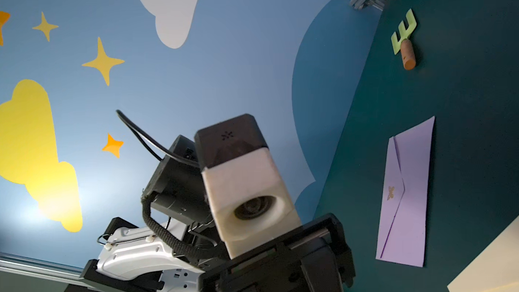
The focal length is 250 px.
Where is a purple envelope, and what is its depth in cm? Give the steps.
Position in the image: (404, 194)
Edge pixels: (399, 263), (412, 127)
Span in the image = sqrt((412 - 399)**2 + (263 - 127)**2) = 137 px
Actual span ~ 21.7 cm
Distance = focal length * actual span / span in the image = 250 * 21.7 / 137 = 39.6 cm
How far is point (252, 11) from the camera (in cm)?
67.8
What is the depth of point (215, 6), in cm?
65.7
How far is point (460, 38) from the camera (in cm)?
38.6
